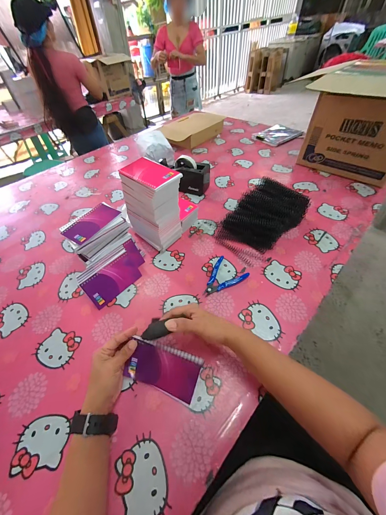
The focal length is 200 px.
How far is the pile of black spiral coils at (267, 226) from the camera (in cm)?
59.2
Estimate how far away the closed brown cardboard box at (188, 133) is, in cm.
111.5
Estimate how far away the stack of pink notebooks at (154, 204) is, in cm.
55.3
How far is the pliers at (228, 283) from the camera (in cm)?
50.7
